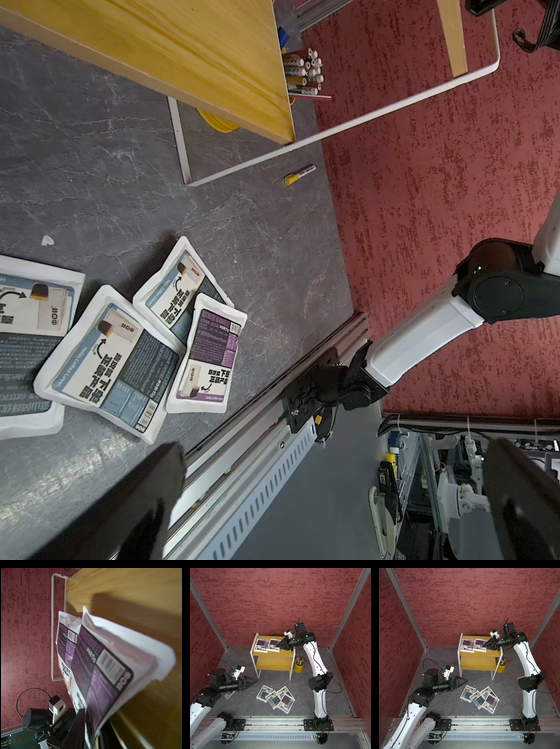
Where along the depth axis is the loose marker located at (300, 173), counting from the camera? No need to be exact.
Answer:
65 cm
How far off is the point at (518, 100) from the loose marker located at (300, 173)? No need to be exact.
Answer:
47 cm
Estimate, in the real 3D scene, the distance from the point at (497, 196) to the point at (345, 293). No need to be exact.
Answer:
40 cm
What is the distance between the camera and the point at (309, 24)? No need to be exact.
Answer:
79 cm
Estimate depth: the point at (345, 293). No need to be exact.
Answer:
77 cm
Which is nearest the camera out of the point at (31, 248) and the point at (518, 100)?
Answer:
the point at (31, 248)
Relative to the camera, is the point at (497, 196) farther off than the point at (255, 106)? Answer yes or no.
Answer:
yes
